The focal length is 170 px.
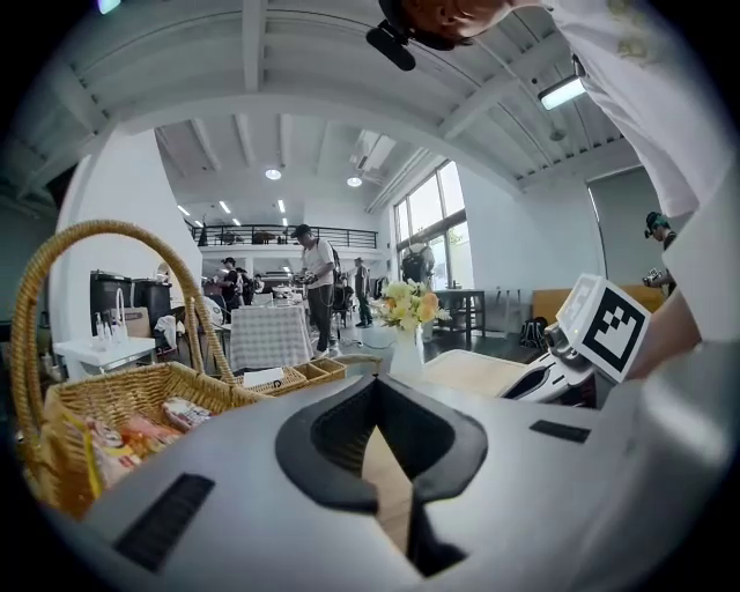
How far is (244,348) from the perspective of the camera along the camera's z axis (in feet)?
4.09

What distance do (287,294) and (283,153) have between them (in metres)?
3.83

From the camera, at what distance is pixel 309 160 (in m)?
4.15

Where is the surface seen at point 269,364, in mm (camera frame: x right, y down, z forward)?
(-898, 627, 1321)

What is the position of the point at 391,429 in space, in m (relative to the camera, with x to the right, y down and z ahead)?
(0.010, 0.080, 0.086)

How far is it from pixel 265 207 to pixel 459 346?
6483 mm

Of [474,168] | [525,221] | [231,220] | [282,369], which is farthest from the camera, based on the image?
[231,220]

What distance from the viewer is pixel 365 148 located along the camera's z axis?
12.989 ft

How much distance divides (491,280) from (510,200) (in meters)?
1.57

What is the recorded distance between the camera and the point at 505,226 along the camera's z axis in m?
2.68

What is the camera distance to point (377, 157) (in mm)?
4358

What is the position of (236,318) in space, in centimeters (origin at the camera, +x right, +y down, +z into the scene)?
(-116.7, 22.1, 125.5)

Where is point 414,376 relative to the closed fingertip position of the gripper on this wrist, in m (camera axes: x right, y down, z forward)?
(0.115, 0.198, 0.375)

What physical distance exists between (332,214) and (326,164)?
171.1cm

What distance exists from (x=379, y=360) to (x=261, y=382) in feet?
2.41

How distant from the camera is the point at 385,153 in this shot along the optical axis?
164.89 inches

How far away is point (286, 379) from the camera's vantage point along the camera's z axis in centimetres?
37.9

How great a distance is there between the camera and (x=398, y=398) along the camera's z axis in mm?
82

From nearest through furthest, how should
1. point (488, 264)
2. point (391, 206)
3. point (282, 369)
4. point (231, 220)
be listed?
point (282, 369) → point (488, 264) → point (231, 220) → point (391, 206)

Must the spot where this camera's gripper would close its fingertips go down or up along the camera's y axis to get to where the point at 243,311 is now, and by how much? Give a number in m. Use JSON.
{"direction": "down", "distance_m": 0.109}

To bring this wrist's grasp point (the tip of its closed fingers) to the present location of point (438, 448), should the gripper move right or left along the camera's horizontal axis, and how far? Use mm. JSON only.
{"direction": "right", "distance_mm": 20}

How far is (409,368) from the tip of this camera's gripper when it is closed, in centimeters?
42.6

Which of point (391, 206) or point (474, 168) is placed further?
point (391, 206)

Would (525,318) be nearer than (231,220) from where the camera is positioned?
Yes

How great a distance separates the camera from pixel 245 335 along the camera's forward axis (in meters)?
1.26

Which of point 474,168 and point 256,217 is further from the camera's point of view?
point 256,217

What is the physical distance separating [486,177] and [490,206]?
1.10 meters
